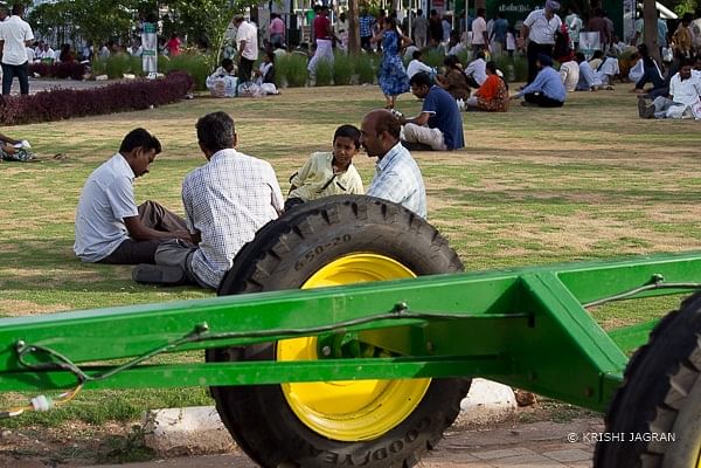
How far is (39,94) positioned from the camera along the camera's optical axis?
2197cm

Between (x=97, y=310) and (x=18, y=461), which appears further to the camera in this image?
(x=18, y=461)

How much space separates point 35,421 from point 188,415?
63 centimetres

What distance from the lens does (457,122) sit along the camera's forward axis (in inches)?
633

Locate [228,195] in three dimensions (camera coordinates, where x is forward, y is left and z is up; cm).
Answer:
(789, 67, 21)

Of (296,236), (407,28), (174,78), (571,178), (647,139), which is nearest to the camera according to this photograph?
(296,236)

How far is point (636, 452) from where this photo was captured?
127 inches

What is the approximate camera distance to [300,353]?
4.18 metres

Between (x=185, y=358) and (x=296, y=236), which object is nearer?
(x=296, y=236)

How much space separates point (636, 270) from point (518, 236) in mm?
5926

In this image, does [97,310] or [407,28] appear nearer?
[97,310]

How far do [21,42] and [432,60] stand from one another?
10934mm

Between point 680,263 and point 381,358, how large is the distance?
2.95 ft

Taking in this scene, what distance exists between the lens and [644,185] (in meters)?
12.9

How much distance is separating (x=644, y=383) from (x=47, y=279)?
5.96 meters

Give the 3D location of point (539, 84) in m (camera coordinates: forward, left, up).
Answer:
(22.70, -2.97, 2.34)

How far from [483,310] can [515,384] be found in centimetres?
29

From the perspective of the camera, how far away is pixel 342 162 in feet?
29.7

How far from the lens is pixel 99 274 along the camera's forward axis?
29.1 feet

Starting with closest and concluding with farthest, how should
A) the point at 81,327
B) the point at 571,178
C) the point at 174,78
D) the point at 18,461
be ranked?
the point at 81,327 → the point at 18,461 → the point at 571,178 → the point at 174,78

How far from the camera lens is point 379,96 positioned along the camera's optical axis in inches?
1025

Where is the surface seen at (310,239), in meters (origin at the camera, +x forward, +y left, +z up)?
(4.21, 0.12, -0.02)

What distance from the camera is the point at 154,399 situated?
566 centimetres
